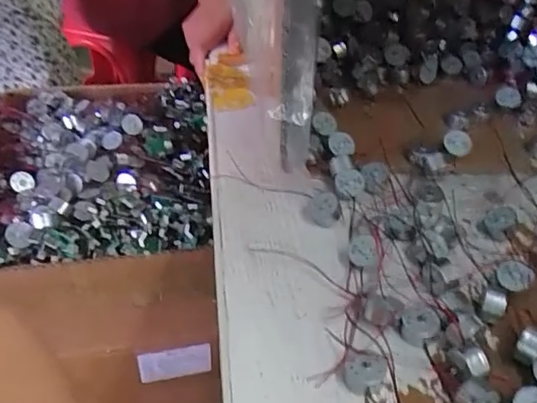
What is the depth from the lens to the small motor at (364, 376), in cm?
31.0
